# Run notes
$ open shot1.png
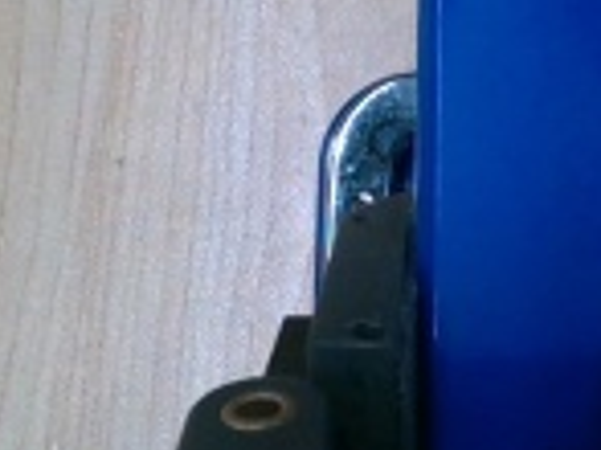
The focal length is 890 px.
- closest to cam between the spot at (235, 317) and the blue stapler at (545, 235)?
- Of the two, the spot at (235, 317) and the blue stapler at (545, 235), the one nearest the camera is the blue stapler at (545, 235).
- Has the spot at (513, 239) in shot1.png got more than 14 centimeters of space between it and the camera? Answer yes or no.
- No
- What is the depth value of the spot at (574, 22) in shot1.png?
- The range from the camera to the spot at (574, 22) in shot1.png is 7.3 centimeters.
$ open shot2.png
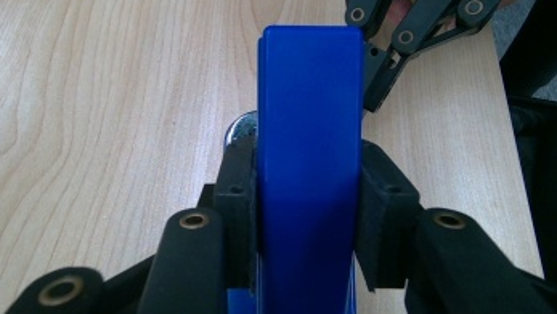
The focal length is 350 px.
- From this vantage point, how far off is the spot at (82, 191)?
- The camera is separated from the spot at (82, 191) by 15.9 centimeters.
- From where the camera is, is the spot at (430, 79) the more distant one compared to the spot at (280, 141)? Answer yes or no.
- Yes
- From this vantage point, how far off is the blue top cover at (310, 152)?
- From where the picture was taken, the blue top cover at (310, 152) is about 7.0 centimeters away.
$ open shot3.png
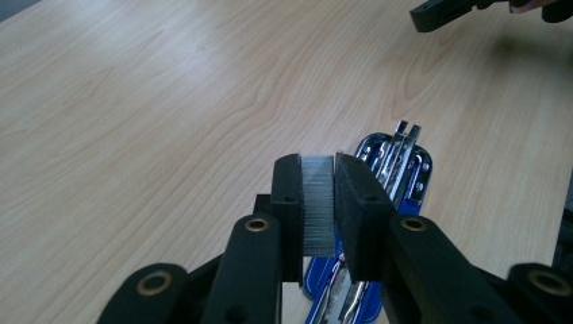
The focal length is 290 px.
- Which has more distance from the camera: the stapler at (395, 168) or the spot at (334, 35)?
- Depth comparison of the spot at (334, 35) and the stapler at (395, 168): the farther is the spot at (334, 35).
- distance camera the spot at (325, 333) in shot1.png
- From the look of it, the spot at (325, 333) in shot1.png is 6.7 centimeters from the camera.
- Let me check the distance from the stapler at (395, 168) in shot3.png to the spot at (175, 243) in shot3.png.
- In the real scene, the stapler at (395, 168) in shot3.png and the spot at (175, 243) in shot3.png are separated by 16.6 centimeters, point to point.
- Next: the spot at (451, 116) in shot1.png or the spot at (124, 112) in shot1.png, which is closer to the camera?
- In the comparison between the spot at (451, 116) in shot1.png and the spot at (124, 112) in shot1.png, the closer to the camera is the spot at (451, 116) in shot1.png.
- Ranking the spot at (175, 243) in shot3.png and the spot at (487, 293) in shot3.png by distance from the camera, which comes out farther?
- Of the spot at (175, 243) in shot3.png and the spot at (487, 293) in shot3.png, the one farther from the camera is the spot at (175, 243) in shot3.png.
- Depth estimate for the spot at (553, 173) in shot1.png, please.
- Seen from the camera, the spot at (553, 173) in shot1.png lies at a depth of 7.1 centimeters.
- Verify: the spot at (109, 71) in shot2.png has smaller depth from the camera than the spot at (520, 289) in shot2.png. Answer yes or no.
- No
